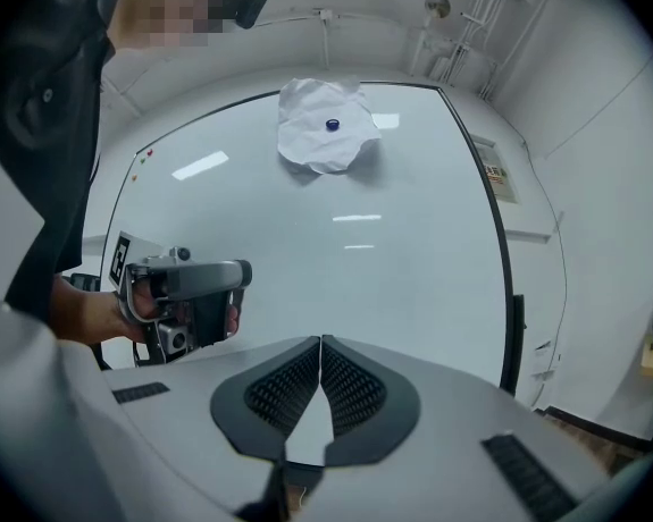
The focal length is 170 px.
Which is at a greater distance from the camera, the spot at pixel column 175, row 241 or the spot at pixel column 423, row 356?
spot at pixel column 175, row 241
what depth is the spot at pixel column 396, row 157 at
Give it in cm. Number only.
28.4
Guess how far the spot at pixel column 250, row 140 is from the lens. Give it in cm. Number only.
33.1
